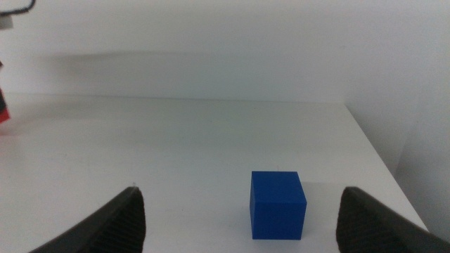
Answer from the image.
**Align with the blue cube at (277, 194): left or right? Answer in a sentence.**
I'm going with right.

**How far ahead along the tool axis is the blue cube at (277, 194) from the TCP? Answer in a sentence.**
It's 171 mm.

